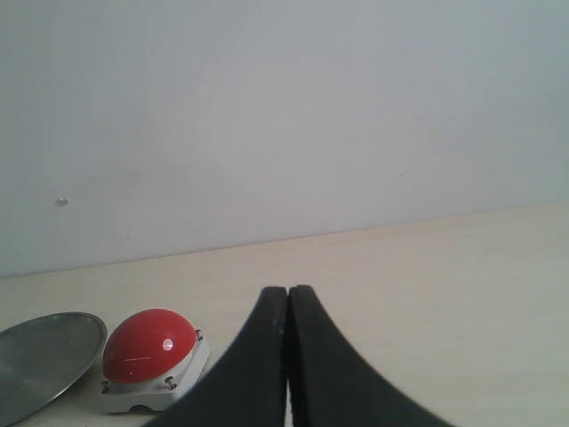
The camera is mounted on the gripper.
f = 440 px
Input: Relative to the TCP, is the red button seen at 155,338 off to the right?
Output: no
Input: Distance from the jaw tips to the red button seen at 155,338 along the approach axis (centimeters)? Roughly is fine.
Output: Roughly 24 centimeters ahead of the tips.
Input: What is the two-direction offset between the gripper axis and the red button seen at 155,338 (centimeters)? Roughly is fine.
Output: It's 12 centimeters left and 19 centimeters down in the gripper's frame.
